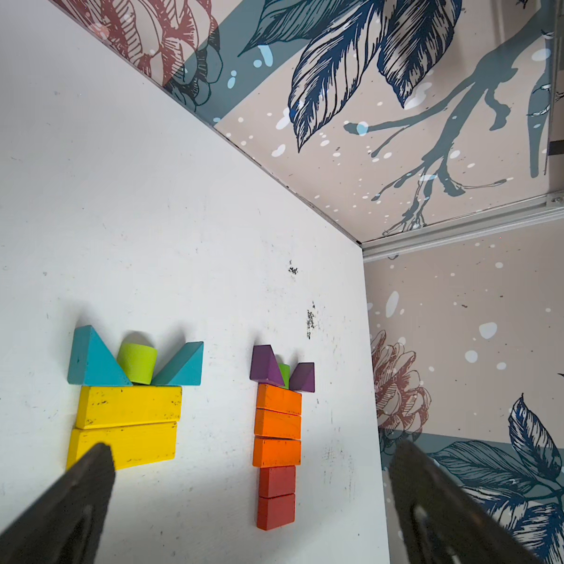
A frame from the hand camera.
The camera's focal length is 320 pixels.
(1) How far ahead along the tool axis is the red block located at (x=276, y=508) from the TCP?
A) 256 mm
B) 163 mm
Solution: B
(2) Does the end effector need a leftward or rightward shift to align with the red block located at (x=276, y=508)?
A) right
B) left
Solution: A
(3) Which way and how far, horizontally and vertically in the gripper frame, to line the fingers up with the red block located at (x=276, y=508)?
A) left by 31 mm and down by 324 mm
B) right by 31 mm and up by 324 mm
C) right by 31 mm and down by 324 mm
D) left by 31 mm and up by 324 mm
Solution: C
